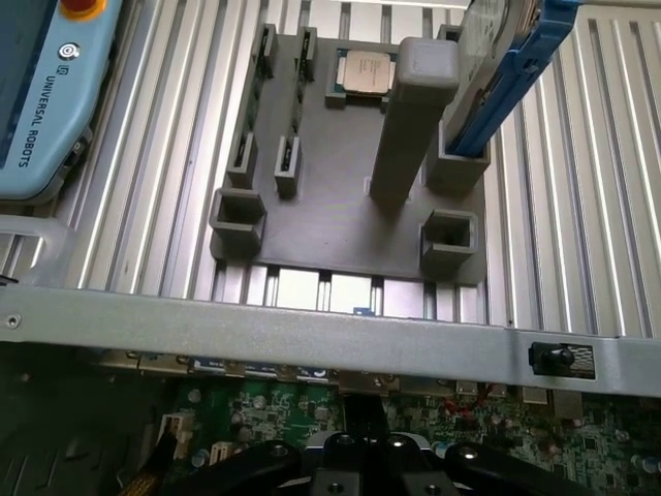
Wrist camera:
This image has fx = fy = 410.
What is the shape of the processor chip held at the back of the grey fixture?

The processor chip is flat and roughly square.

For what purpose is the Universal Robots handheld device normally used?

Controlling and programming a robot arm.

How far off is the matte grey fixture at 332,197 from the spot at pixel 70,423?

roughly 22.2 centimetres

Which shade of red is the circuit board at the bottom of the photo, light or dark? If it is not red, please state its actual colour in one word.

Green

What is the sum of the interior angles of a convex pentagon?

The interior angles of a convex pentagon sum to 540 degrees.

